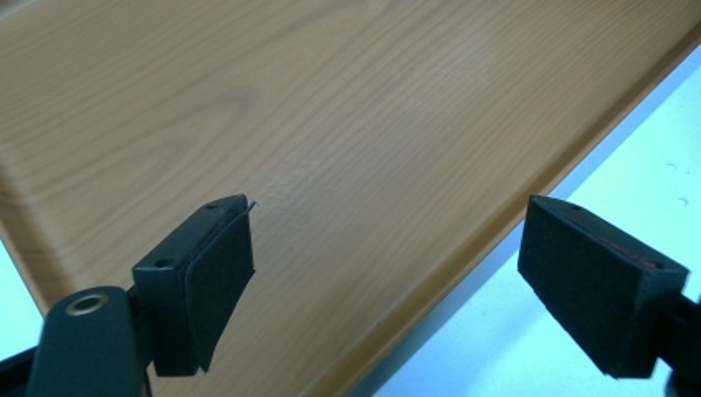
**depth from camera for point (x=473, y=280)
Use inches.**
5.5 in.

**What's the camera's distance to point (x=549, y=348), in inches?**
5.3 in.

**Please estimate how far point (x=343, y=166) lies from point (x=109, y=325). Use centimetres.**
I'd say 11.2 cm.

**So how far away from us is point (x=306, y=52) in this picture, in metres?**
Estimated at 0.177 m.

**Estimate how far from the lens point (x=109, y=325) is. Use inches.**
That's 2.3 in.

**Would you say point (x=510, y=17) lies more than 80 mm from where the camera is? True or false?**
True.

